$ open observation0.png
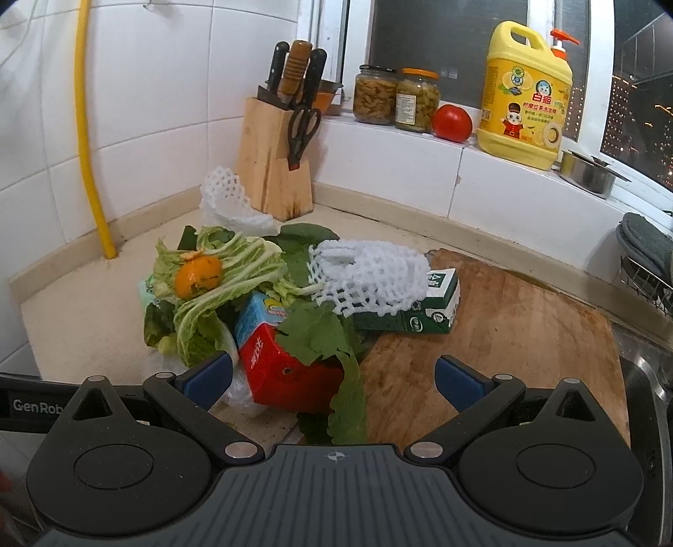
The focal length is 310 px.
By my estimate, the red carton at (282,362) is 17.8 cm from the camera.
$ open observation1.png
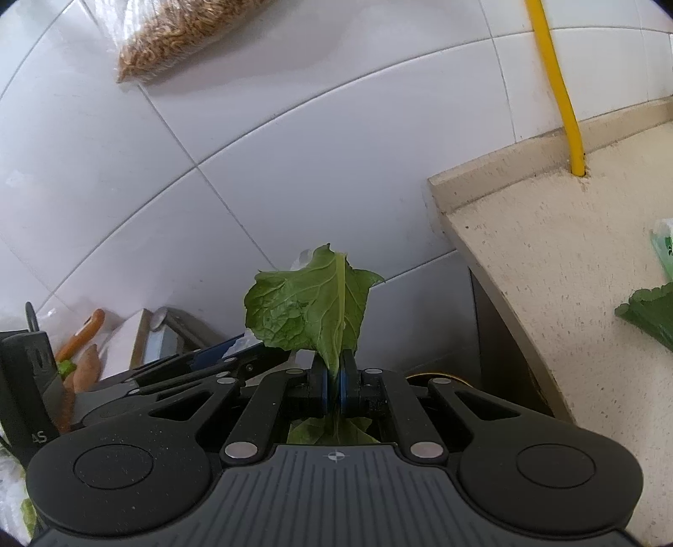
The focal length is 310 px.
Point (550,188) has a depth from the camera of 28.5 cm.
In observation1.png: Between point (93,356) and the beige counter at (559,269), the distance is 55.4 cm.
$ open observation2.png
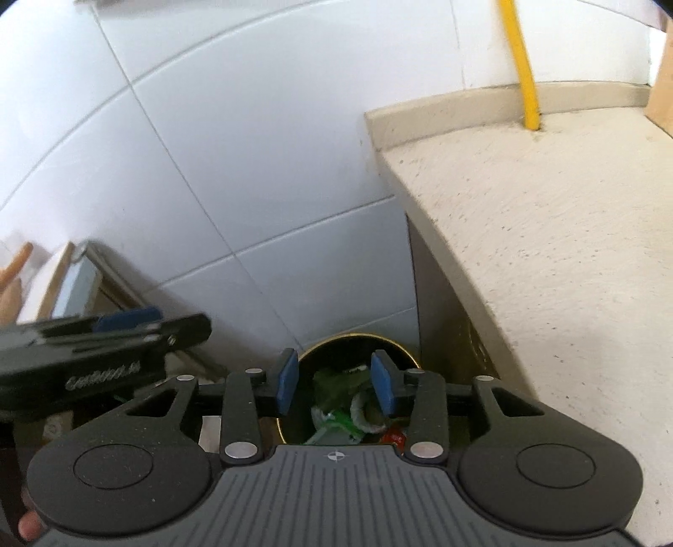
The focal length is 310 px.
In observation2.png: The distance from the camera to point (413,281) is 49.3 cm.
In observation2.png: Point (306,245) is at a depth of 40.2 cm.
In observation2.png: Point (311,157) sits 31.7 cm from the camera.
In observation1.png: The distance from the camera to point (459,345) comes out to 55.3 cm.
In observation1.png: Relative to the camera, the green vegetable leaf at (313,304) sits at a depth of 13.8 cm.
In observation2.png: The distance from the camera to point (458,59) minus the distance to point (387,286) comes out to -23.9 cm.
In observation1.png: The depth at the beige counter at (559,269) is 22.6 cm.
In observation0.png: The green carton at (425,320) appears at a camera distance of 26.4 cm.
